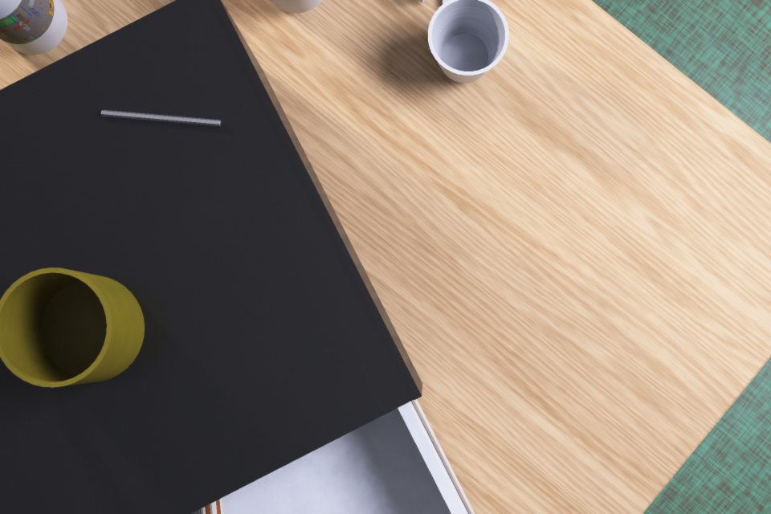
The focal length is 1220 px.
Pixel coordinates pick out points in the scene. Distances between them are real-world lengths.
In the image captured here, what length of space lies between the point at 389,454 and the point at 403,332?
19.5cm

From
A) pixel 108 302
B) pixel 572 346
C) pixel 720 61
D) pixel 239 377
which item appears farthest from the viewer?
pixel 720 61

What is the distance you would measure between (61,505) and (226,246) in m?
0.20

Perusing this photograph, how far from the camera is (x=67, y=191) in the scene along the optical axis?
82.3 centimetres

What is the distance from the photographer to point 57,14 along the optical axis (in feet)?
3.48

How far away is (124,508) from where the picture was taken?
80.7 centimetres

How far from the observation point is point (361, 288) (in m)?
0.81

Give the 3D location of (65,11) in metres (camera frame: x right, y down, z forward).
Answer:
(-0.284, -0.218, 1.088)

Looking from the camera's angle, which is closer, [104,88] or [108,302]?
[108,302]

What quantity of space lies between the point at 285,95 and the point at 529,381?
1.079 ft

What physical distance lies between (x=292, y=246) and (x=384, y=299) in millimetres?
260

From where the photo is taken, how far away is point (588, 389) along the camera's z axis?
3.457 feet

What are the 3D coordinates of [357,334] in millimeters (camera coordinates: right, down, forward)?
(-18, 51, 810)

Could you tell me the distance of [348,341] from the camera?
810 millimetres

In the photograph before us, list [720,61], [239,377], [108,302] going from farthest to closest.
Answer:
1. [720,61]
2. [239,377]
3. [108,302]

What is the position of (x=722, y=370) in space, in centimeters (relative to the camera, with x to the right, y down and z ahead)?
(28.9, 9.8, 105.1)

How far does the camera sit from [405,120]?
1075 millimetres

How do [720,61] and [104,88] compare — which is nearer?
[104,88]

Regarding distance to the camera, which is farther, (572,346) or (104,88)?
(572,346)

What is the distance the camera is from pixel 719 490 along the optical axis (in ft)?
5.51

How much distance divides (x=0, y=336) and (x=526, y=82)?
1.742ft

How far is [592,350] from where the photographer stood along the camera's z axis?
105.6 cm

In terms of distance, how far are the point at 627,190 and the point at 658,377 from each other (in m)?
0.16
